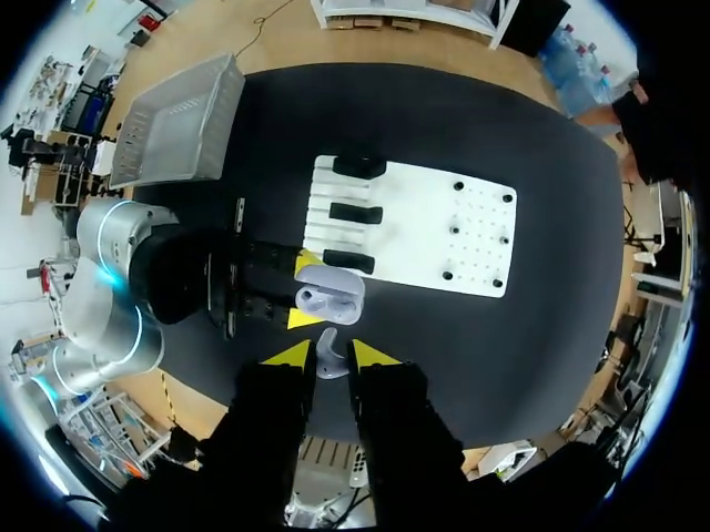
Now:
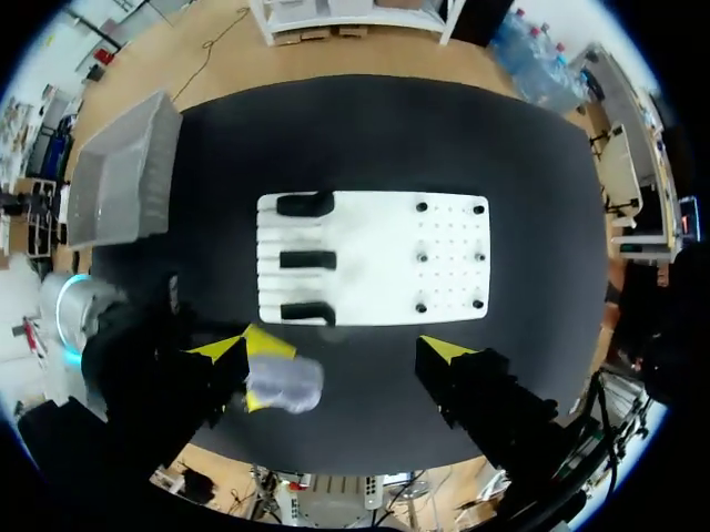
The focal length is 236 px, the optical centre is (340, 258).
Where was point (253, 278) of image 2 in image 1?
[300, 226]
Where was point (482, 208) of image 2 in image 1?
[510, 198]
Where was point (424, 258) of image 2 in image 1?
[455, 231]
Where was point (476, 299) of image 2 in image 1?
[496, 279]
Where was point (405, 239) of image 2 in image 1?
[441, 212]
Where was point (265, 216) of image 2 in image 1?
[320, 173]
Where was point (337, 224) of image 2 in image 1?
[384, 188]
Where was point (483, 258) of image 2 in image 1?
[506, 242]
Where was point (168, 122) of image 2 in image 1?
[232, 81]
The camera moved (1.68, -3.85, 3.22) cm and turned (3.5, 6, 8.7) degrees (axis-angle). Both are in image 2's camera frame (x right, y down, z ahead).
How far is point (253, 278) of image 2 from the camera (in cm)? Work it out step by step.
In image 1: (300, 226)
Lens distortion: small
With the camera's turn undone = (300, 226) rotated by (-3.5, -6, -8.7) degrees = (271, 248)
Disparity in y = 248 - 278 = -30 px
Pixels from centre = 248 - 258 = -10 px
Depth = (focal length · move down - pixels from centre · move ahead) / disparity = (236 · (-3.85) - (-10) · 3.22) / (-30) = (-908.6 - (-32.2)) / (-30) = -876.4 / (-30) = 29.2 cm
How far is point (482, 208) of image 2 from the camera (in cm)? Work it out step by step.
In image 1: (510, 198)
Lens distortion: too large to triangulate
Depth by eye ≈ 25.1 cm
